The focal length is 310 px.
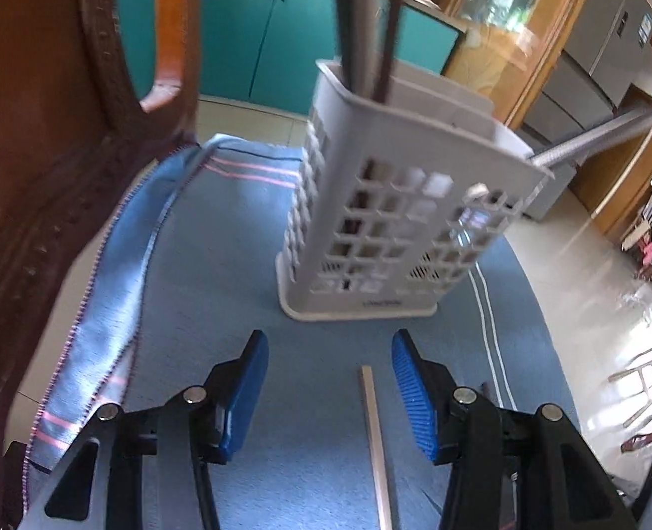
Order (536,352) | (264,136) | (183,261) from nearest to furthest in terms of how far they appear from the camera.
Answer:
(183,261) → (536,352) → (264,136)

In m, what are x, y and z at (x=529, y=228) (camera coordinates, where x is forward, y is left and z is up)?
(1.575, -1.238, 0.223)

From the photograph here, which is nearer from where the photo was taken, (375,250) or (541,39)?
(375,250)

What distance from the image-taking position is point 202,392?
0.247 ft

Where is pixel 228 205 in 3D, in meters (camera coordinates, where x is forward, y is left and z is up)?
(0.255, 0.084, 0.051)

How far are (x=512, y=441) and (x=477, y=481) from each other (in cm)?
2.3

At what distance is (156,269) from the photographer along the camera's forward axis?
0.637ft

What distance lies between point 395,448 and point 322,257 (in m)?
0.132

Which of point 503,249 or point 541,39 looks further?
point 541,39

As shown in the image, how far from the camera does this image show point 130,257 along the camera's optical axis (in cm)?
18.9

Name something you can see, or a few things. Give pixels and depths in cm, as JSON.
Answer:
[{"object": "tall plastic utensil holder", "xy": [405, 219], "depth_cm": 16.4}]

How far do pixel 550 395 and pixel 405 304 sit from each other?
0.185 metres

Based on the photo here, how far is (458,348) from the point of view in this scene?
0.789 feet

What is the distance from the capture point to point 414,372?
92 mm

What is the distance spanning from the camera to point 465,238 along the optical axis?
0.622 ft

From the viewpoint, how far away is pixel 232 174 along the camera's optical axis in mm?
277

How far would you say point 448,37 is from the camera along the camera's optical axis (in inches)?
40.29

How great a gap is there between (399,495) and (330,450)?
0.056 metres
